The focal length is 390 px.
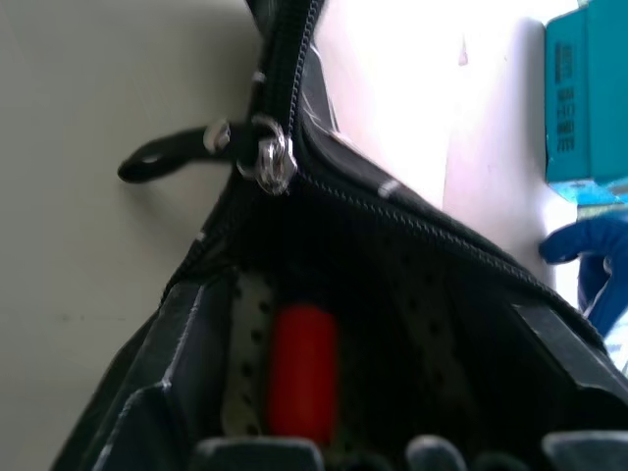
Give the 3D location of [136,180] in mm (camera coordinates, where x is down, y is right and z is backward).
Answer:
(-19, -59, -132)

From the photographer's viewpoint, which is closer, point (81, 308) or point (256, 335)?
point (256, 335)

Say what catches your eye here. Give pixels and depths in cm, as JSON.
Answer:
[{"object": "red marker", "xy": [302, 368], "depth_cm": 8.0}]

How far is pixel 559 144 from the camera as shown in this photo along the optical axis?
429 mm

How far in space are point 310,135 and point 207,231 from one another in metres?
0.030

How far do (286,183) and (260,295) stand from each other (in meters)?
0.029

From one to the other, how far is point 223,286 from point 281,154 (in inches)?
1.18

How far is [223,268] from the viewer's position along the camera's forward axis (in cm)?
8.4

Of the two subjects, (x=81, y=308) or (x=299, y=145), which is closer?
(x=299, y=145)

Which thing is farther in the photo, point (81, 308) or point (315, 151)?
point (81, 308)

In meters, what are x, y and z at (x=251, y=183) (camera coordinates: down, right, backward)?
(-0.010, -0.011, -0.077)

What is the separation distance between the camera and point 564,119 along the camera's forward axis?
42.8 centimetres

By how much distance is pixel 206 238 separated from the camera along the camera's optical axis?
0.082 metres

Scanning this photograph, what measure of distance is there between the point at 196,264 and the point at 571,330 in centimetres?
6.9

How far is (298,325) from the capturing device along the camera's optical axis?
0.284 ft

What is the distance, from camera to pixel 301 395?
0.077 meters

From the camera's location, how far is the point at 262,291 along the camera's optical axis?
9.0 centimetres

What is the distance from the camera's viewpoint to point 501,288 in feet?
0.220
